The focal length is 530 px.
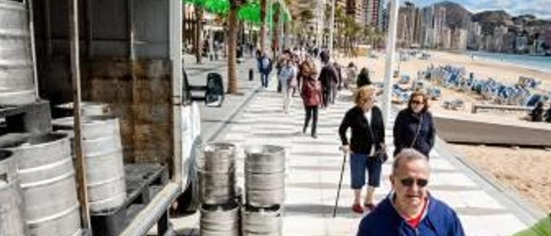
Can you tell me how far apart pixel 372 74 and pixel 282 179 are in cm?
4413

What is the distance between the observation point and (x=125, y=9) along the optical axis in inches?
228

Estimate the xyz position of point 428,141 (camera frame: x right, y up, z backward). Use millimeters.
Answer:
(2164, -326, -7309)

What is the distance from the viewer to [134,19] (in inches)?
229

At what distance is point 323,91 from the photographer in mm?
18954

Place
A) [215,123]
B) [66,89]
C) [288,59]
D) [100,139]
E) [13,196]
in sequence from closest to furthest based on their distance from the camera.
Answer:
1. [13,196]
2. [100,139]
3. [66,89]
4. [215,123]
5. [288,59]

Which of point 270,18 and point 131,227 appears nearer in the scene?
point 131,227

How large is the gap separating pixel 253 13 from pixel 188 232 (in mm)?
25320

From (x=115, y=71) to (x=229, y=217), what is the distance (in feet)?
6.46

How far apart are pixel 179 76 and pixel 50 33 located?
134 centimetres

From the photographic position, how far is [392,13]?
13.6 m

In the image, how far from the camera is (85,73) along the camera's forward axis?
578 cm

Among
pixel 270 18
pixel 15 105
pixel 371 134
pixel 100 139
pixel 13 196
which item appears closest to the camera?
pixel 13 196

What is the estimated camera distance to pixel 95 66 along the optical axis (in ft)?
18.9

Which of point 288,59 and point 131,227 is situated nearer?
point 131,227

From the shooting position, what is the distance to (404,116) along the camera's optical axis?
7418 mm

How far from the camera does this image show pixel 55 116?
18.2 ft

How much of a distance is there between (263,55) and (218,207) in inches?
775

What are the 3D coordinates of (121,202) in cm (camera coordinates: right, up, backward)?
(-123, -68, -435)

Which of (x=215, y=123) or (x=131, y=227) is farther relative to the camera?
(x=215, y=123)

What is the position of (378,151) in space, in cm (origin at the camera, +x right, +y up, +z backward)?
(147, -47, -743)

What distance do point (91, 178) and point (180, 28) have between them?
2256mm

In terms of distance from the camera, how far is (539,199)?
1030 cm
